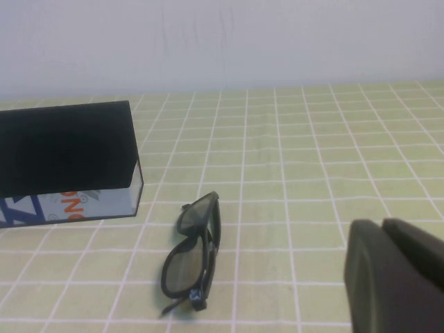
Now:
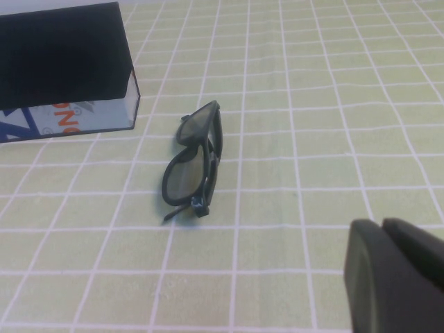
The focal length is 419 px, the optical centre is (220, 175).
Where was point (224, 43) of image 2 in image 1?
[223, 134]
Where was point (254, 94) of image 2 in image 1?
[252, 184]
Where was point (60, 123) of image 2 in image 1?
[65, 210]
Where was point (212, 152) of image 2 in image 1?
[211, 243]
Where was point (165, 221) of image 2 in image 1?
[163, 314]
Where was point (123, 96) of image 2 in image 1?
[128, 186]
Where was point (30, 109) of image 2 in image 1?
[38, 196]
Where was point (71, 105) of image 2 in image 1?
[78, 193]
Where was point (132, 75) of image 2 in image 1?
[137, 164]
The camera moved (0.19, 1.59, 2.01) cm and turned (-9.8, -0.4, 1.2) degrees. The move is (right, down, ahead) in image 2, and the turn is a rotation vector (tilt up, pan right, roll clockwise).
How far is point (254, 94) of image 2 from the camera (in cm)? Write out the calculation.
In image 1: (252, 184)
Lens distortion: small
Corrected for the turn = (252, 184) rotated by (9.8, 0.4, -1.2) degrees = (255, 111)
Disparity in y = 111 - 94 = 17 px
Pixels from centre = 111 - 175 = -64 px
Depth = (focal length × move down - pixels from centre × move ahead) / disparity = (419 × 1.59 - (-64) × 2.01) / 17 = (666.21 - (-128.64)) / 17 = 794.85 / 17 = 46.8 cm
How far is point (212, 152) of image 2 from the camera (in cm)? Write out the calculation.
In image 1: (211, 243)
Lens distortion: small
Corrected for the turn = (211, 243) rotated by (9.8, 0.4, -1.2) degrees = (215, 171)
Disparity in y = 171 - 152 = 19 px
Pixels from centre = 171 - 175 = -4 px
Depth = (focal length × move down - pixels from centre × move ahead) / disparity = (419 × 1.59 - (-4) × 2.01) / 19 = (666.21 - (-8.04)) / 19 = 674.25 / 19 = 35.5 cm
